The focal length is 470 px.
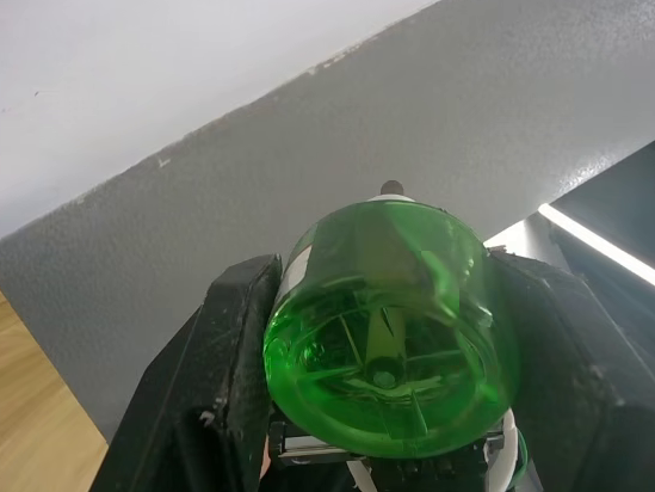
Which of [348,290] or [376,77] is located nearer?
[348,290]

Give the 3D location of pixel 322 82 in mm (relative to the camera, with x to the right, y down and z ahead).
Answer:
(-6, -223, 642)

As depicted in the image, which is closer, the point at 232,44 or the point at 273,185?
the point at 232,44

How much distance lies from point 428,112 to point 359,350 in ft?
2.20

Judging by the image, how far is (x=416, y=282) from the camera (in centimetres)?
7.0

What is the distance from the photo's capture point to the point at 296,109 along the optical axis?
0.65m

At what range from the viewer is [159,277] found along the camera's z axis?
694mm

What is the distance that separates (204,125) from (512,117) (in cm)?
46.7

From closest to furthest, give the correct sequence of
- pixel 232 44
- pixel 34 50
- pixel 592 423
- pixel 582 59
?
pixel 592 423 < pixel 34 50 < pixel 232 44 < pixel 582 59

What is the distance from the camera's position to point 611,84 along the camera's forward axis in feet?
2.44

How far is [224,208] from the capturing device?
26.42 inches

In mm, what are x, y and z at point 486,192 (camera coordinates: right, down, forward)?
(264, -88, 774)

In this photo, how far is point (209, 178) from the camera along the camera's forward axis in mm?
653

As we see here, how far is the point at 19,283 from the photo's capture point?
0.66m

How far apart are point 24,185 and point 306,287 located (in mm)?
497

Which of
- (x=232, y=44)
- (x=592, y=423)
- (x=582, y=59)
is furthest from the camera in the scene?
(x=582, y=59)

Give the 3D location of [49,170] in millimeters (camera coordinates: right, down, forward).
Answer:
(-269, -74, 464)

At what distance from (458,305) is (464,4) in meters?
0.69

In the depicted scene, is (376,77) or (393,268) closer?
(393,268)

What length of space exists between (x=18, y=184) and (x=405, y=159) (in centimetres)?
49.1

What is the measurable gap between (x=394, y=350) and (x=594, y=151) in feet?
2.85

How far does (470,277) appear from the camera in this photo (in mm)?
77

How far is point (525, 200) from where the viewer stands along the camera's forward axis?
80.1cm
